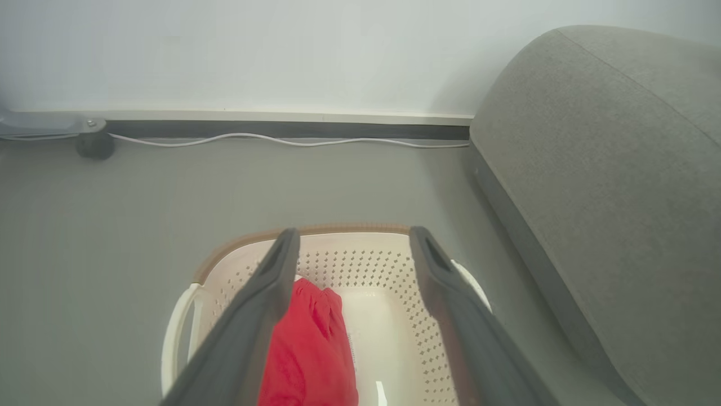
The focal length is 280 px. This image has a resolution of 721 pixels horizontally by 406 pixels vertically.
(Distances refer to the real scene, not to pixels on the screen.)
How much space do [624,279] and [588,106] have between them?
224 millimetres

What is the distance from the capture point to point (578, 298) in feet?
1.217

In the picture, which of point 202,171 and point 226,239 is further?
point 202,171

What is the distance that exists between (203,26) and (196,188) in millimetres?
294

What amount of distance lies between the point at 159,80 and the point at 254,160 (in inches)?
9.28

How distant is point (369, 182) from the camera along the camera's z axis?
2.069 ft

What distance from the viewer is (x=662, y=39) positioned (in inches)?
14.83

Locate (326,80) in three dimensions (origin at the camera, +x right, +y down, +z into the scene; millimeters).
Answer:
(-78, -292, 598)

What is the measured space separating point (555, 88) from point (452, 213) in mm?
291

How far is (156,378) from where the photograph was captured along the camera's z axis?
0.349 metres

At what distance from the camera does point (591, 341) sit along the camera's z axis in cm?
36.2

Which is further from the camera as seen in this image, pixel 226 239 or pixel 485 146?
pixel 485 146

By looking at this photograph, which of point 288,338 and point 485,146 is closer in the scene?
point 288,338

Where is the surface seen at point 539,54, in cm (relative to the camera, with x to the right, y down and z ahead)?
(28.5, -26.0, 43.5)

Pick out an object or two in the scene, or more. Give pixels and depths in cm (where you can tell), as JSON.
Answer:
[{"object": "white cable", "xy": [281, 141]}, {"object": "black caster", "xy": [94, 145], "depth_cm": 53.2}, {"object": "basket", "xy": [388, 265], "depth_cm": 41.3}, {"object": "clothing", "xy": [310, 349], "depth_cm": 32.2}]

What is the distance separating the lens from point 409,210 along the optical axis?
0.595 metres

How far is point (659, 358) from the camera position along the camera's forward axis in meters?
0.279

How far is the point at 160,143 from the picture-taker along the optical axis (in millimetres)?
605
